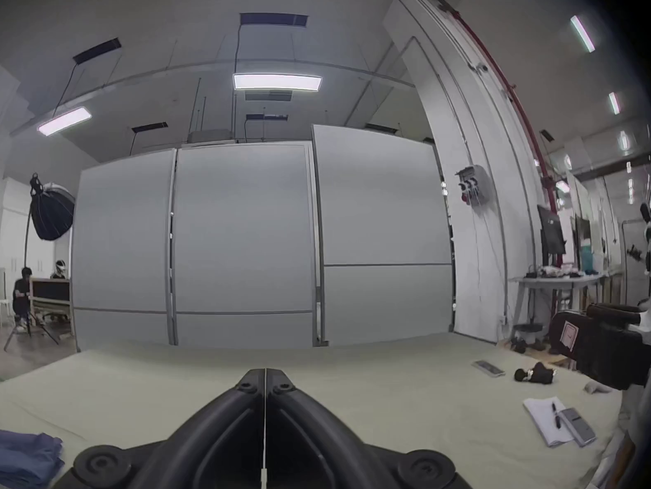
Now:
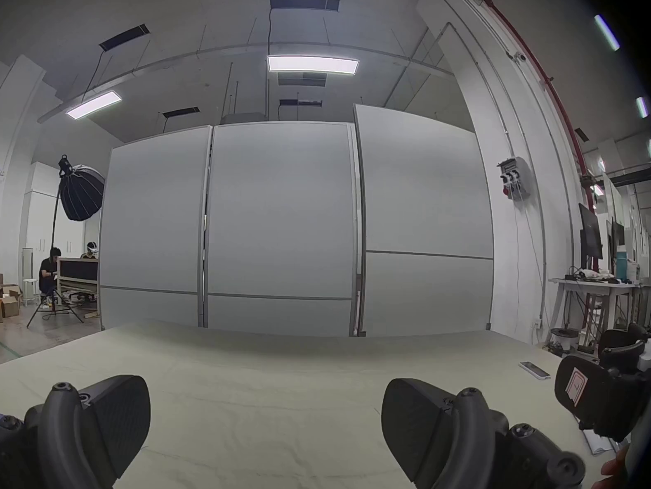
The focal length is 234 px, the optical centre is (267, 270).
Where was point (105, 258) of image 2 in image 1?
[77, 279]
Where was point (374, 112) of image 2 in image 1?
[331, 131]
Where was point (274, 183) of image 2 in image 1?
[235, 204]
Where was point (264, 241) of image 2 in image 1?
[227, 260]
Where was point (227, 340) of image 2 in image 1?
[196, 355]
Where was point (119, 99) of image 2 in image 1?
[89, 115]
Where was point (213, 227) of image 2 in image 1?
[179, 247]
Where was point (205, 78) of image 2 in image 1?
[173, 94]
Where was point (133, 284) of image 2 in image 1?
[105, 305]
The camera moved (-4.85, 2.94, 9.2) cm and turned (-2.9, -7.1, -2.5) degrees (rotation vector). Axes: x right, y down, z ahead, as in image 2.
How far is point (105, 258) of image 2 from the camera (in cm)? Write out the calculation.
In image 1: (77, 279)
Lens distortion: too large to triangulate
Depth ≈ 162.4 cm
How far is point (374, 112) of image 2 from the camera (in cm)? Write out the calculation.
In image 1: (331, 131)
Lens distortion: too large to triangulate
Depth ≈ 138.5 cm
